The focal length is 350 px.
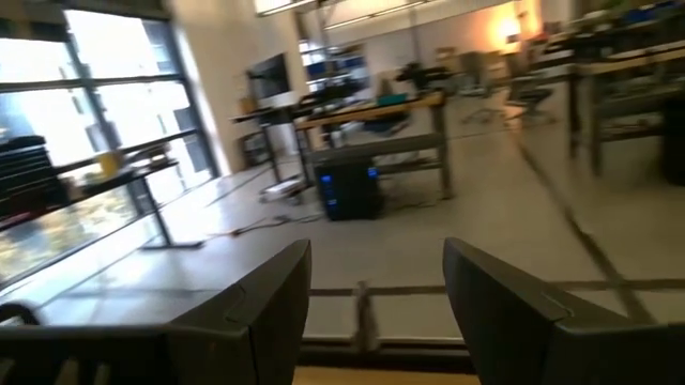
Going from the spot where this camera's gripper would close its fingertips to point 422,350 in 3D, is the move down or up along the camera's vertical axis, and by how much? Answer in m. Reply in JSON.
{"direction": "down", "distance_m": 0.123}

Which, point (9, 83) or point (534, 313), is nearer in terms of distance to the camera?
point (534, 313)

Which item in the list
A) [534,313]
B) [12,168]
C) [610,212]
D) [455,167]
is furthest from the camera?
[455,167]

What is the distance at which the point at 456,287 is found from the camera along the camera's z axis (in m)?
0.094

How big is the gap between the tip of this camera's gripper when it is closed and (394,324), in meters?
1.569

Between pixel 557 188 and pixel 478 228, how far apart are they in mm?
815

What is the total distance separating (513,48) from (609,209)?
9.838 ft

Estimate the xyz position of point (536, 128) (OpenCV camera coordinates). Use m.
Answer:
(2.322, -0.802, 4.241)

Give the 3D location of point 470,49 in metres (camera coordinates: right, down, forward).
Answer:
(1.594, -1.878, 4.490)

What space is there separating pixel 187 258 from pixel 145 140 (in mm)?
2233

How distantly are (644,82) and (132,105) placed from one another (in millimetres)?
4939

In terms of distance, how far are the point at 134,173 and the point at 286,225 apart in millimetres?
1147

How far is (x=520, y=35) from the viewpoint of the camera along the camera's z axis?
4287 mm

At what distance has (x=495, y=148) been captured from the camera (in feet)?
12.536

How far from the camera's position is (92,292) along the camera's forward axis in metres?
2.331

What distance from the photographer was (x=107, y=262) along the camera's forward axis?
2754 mm

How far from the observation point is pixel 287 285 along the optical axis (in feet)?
0.254

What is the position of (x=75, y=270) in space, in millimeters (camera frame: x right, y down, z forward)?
(-2154, 601, 2715)

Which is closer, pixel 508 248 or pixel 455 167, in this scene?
pixel 508 248

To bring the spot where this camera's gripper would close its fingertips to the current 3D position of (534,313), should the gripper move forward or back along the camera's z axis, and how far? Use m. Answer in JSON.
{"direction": "back", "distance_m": 0.047}

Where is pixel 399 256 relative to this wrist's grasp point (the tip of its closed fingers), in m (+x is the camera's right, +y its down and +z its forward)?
(0.303, 0.355, 1.985)

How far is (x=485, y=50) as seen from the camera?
4.448 meters

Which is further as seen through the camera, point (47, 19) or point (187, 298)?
point (47, 19)

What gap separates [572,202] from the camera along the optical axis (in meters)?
2.318

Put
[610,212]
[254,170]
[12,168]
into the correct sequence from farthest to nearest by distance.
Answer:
[254,170]
[610,212]
[12,168]

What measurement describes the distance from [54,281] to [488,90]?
16.365 feet

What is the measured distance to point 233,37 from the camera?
5.108 meters
